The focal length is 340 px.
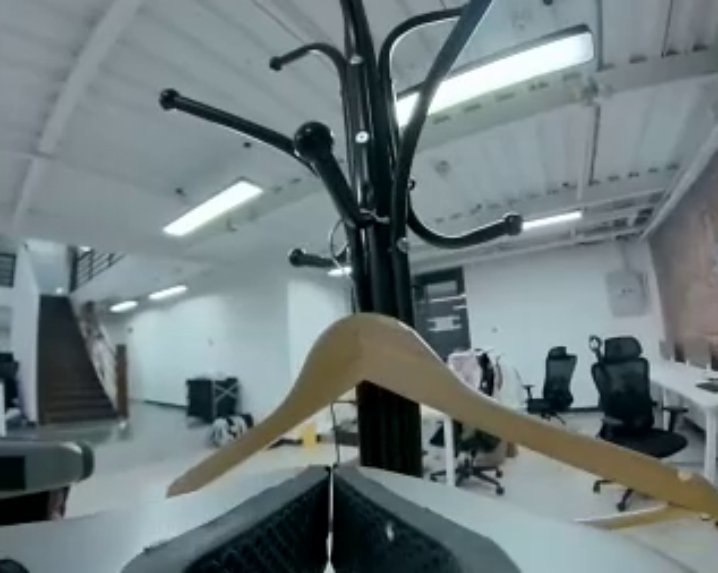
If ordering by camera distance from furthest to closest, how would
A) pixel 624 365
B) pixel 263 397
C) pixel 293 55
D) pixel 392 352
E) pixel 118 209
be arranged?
pixel 263 397, pixel 118 209, pixel 624 365, pixel 293 55, pixel 392 352

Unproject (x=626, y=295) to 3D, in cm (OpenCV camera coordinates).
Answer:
(388.7, 8.9, 434.9)

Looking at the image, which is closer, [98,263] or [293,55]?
[293,55]

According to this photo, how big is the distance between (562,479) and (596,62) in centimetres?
323.8

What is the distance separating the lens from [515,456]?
3334 mm

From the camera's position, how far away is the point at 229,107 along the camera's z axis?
81.67 inches

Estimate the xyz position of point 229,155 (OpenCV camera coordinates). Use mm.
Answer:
(-1047, -1098, 2609)

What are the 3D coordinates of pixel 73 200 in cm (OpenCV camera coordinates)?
(-281.6, -90.4, 270.7)

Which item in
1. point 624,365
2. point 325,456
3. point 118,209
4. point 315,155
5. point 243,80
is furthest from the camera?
point 325,456

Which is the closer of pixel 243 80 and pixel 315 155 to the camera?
pixel 315 155

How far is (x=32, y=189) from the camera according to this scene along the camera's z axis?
6.766 ft

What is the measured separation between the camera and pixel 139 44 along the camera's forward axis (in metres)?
1.420

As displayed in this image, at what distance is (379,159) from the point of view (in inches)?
11.27

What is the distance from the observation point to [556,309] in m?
4.794

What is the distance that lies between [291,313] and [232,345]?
108.9 cm

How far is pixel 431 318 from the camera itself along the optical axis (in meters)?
5.588

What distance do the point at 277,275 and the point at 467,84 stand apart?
3640 mm

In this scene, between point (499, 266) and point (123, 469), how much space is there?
5893mm

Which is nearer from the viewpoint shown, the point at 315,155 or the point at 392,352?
the point at 315,155

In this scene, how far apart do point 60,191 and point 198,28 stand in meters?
2.276

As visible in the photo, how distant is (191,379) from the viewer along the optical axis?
493.5 cm

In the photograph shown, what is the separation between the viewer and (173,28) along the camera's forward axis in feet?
4.577

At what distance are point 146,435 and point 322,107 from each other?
17.237 ft
